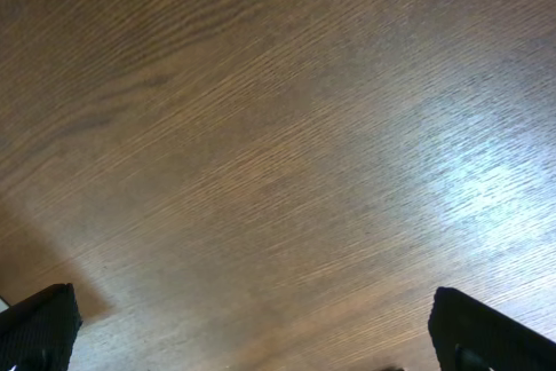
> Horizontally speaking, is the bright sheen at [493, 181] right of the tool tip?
yes
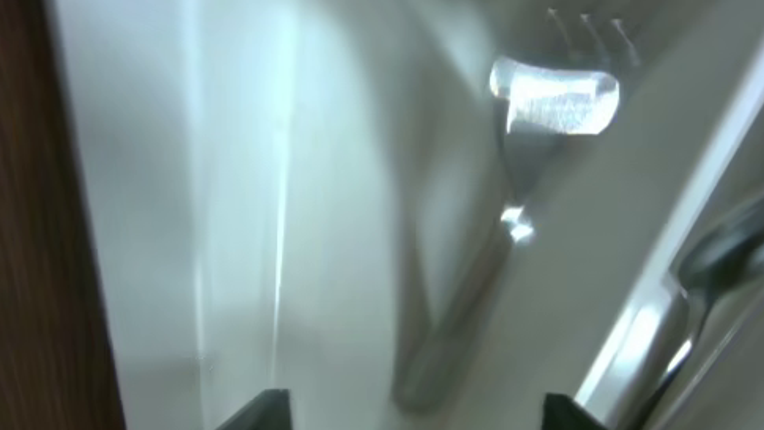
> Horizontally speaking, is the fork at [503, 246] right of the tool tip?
yes
